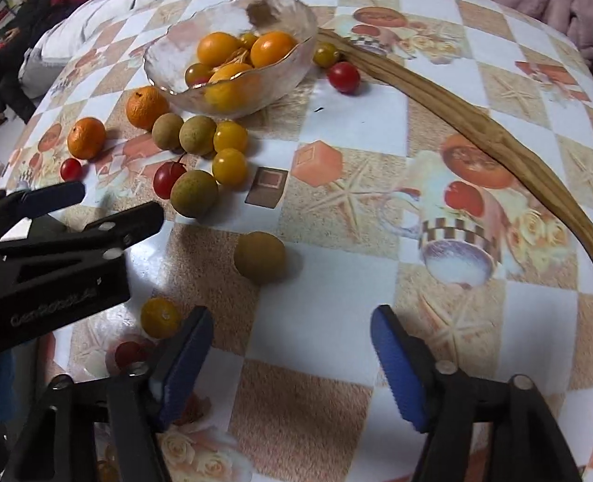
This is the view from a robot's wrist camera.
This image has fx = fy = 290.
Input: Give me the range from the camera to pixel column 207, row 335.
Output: The camera is 10.3 cm from pixel column 207, row 335.
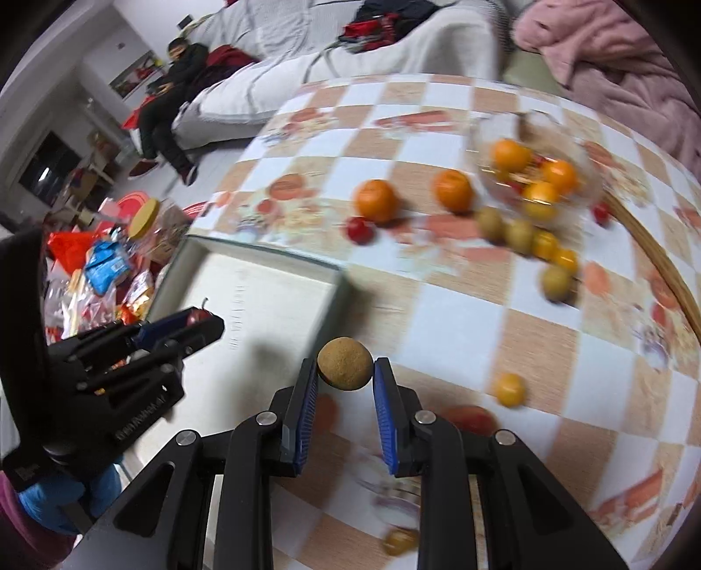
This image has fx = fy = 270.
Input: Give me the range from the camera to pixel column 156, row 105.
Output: The camera is 106.3 cm from pixel column 156, row 105.
